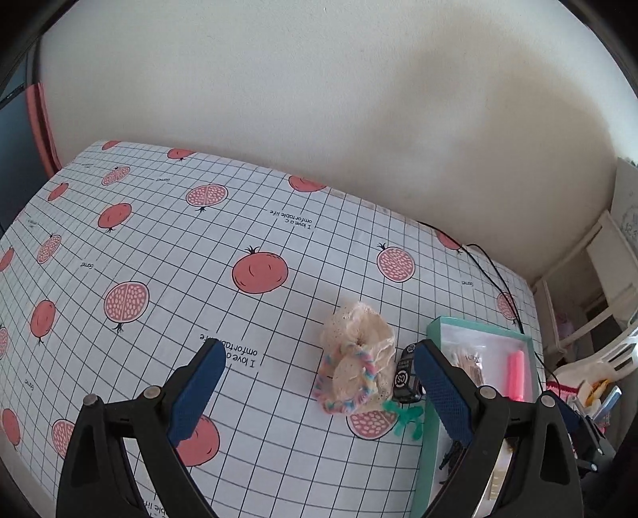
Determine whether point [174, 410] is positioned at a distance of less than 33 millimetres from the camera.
no
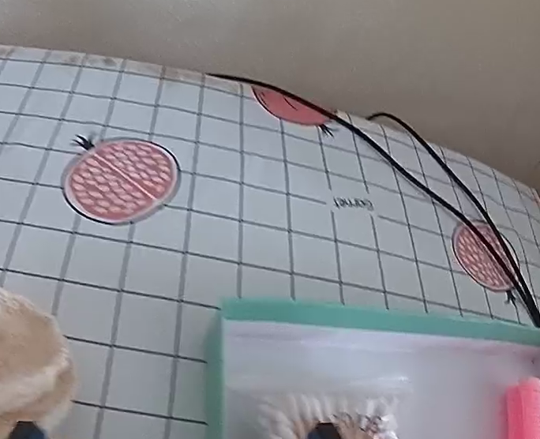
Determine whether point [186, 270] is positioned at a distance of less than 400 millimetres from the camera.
yes
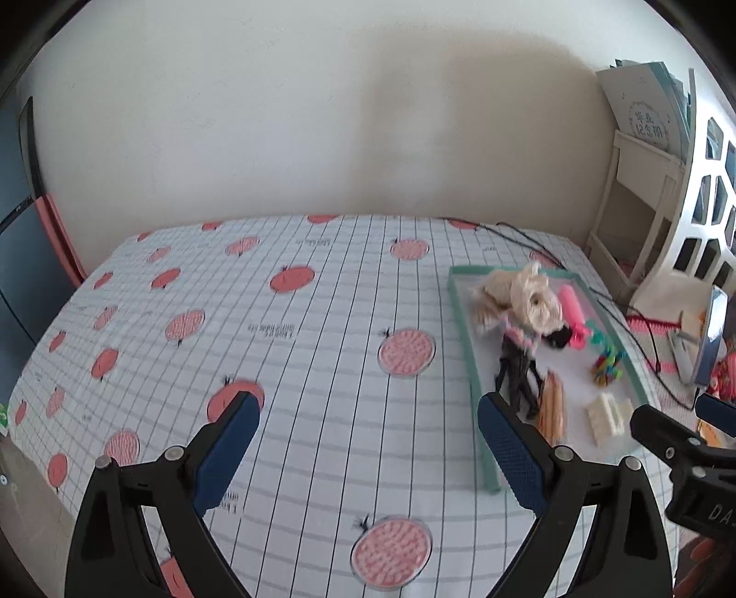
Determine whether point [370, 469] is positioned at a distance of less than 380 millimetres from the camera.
yes
